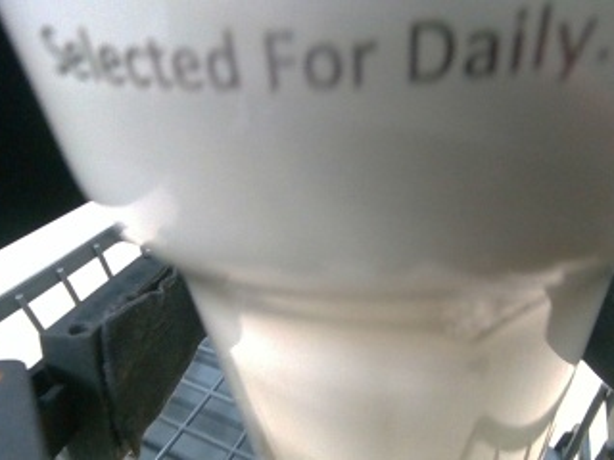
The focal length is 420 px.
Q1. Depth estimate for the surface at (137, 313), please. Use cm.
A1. 7.2 cm

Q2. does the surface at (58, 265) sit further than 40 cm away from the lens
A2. nope

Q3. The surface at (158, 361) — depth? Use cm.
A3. 7.8 cm

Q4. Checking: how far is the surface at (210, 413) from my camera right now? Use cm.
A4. 21.4 cm

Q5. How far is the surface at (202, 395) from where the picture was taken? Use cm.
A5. 22.2 cm

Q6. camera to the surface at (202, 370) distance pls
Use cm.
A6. 23.2 cm

